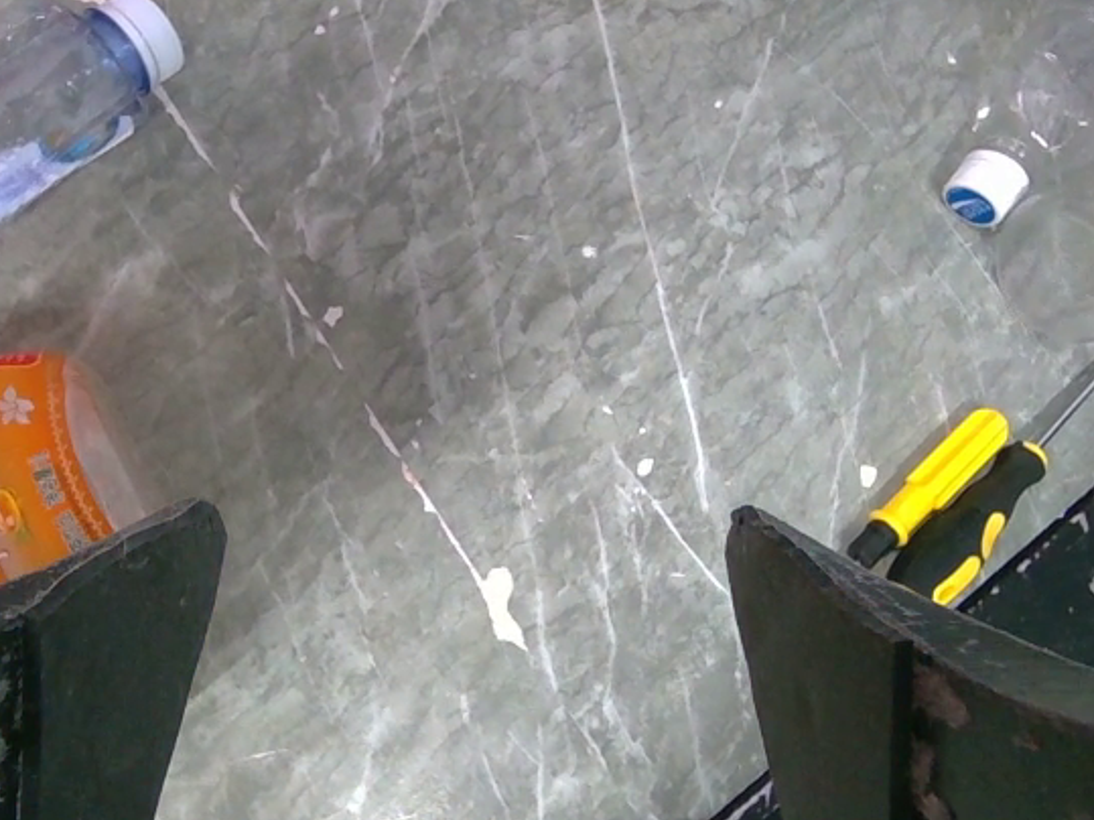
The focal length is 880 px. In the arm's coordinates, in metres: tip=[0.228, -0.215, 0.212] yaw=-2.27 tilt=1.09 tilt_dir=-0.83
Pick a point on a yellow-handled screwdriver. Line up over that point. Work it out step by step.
Yellow-handled screwdriver: pixel (936, 569)
Where the gripper would land: (368, 555)
Error right in the image ≈ 0.232 m
Error up in the image ≈ -0.002 m
Image right, in the arm's axes = (cos(yaw), sin(yaw)) = (cos(-2.27), sin(-2.27)) = (-0.644, -0.765)
Image up, in the arm's axes = (-sin(yaw), cos(yaw)) = (0.765, -0.644)
Move = error right · image right + error up · image up = 0.232 · (-0.644, -0.765) + (-0.002) · (0.765, -0.644) = (-0.151, -0.176) m
Target = tip + move = (0.228, -0.215) + (-0.151, -0.176) = (0.077, -0.391) m
Distance to move = √((-0.151)² + (-0.176)²) = 0.232 m
Already lined up (within 0.02 m)? 0.232 ≥ 0.02, so no
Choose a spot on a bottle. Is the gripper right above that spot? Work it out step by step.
Bottle: pixel (23, 102)
Where the gripper would land: (368, 555)
Error right in the image ≈ -0.125 m
Error up in the image ≈ 0.147 m
Image right, in the arm's axes = (cos(yaw), sin(yaw)) = (cos(-2.27), sin(-2.27)) = (-0.644, -0.765)
Image up, in the arm's axes = (-sin(yaw), cos(yaw)) = (0.765, -0.644)
Move = error right · image right + error up · image up = -0.125 · (-0.644, -0.765) + 0.147 · (0.765, -0.644) = (0.193, 0.001) m
Target = tip + move = (0.228, -0.215) + (0.193, 0.001) = (0.421, -0.214) m
Distance to move = √(0.193² + 0.001²) = 0.193 m
Lined up (within 0.02 m)? 0.193 ≥ 0.02, so no
